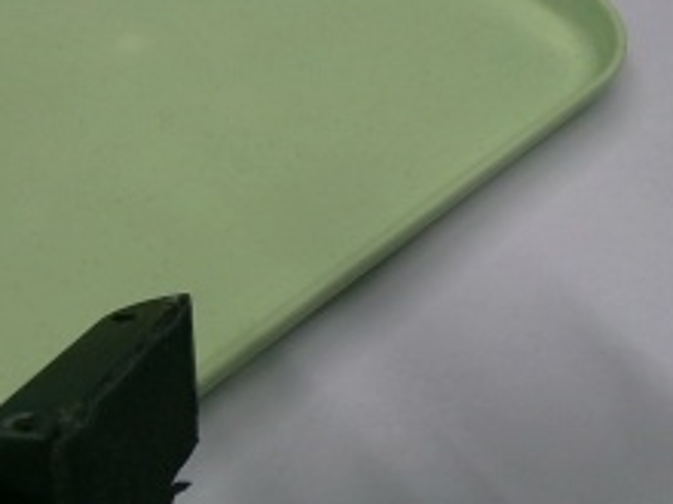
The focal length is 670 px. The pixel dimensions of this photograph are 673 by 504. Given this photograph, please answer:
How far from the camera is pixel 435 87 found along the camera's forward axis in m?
0.195

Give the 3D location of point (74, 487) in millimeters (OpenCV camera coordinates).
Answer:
(-25, 23, 65)

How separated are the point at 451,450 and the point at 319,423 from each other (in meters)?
0.028

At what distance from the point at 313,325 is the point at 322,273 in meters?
0.013

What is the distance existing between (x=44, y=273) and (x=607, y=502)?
0.436 feet

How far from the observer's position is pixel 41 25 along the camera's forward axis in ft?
0.672

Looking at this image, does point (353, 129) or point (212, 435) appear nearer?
point (212, 435)

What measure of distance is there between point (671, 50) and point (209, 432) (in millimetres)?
188

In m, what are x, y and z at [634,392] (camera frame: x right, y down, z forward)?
(0.068, 0.032, 0.145)

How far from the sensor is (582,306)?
158 mm

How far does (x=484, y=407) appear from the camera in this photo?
5.63 inches

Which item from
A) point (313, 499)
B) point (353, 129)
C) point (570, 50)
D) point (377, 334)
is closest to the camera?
point (313, 499)

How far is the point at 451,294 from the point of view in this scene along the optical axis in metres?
0.159

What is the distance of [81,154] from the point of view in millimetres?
177

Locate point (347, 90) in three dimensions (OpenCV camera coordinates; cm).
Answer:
(0.3, -4.6, 19.3)

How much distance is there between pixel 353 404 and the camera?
143 millimetres

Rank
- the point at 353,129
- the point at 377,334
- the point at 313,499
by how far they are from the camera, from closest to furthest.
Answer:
the point at 313,499, the point at 377,334, the point at 353,129

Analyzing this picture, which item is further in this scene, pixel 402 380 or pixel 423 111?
pixel 423 111

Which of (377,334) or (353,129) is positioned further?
(353,129)

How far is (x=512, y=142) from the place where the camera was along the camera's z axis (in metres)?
0.175

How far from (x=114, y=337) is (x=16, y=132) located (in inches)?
4.75

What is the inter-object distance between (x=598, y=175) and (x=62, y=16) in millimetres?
164

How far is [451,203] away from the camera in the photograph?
0.546ft
